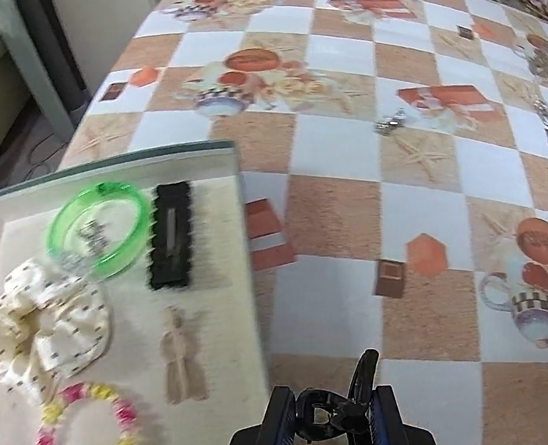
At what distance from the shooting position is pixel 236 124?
306mm

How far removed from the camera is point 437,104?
32.0 cm

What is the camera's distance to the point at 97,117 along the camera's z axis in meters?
0.321

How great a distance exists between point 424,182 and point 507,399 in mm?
168

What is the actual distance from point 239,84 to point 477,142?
214 mm

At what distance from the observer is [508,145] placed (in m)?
0.298

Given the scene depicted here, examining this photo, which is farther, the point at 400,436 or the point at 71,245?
the point at 71,245

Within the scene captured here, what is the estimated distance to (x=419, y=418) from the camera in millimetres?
190

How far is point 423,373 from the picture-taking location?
203 mm

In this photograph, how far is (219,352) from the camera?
21.2 centimetres

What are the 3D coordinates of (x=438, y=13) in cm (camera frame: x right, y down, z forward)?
(19.2, -28.0, 40.8)

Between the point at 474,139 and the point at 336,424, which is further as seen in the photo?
the point at 474,139

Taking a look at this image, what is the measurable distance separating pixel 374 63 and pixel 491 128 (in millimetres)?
128

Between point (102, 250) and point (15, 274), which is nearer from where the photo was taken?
point (15, 274)

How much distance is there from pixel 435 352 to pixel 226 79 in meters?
0.285

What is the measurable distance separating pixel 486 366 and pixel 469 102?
0.248 metres

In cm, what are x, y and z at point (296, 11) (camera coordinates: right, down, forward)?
(1.6, -24.7, 39.8)

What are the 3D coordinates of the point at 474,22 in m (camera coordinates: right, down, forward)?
(0.242, -0.278, 0.406)

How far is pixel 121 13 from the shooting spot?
812mm

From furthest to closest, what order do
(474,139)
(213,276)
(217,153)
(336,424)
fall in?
(474,139)
(217,153)
(213,276)
(336,424)

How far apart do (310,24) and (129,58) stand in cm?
19.4

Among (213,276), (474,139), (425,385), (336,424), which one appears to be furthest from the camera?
(474,139)

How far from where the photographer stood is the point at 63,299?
0.679 feet
